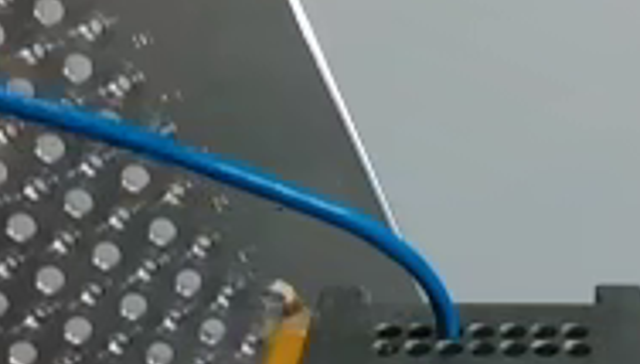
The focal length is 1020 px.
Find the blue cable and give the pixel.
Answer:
[80, 120]

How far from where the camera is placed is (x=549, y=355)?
0.374ft

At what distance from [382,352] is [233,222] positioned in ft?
0.82

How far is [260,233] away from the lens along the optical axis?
0.36 m

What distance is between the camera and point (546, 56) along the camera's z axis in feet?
1.36

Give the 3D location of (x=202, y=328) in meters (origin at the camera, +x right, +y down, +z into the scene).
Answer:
(-0.041, 0.052, 0.370)

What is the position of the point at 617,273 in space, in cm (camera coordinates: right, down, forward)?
(12.9, 4.0, 43.1)

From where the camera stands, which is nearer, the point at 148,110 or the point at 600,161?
the point at 148,110

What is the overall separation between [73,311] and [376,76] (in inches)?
5.65

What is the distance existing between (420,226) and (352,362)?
309 millimetres

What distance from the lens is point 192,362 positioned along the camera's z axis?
0.37 metres

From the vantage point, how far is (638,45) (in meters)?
0.42

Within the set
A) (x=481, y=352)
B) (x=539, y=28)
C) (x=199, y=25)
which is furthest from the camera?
(x=539, y=28)

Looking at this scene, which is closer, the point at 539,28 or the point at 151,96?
the point at 151,96

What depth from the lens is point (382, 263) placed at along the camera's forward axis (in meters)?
0.37

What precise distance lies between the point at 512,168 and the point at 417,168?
0.133 ft

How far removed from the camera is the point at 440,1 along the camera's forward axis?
40.8 centimetres

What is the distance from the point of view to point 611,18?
1.358 ft
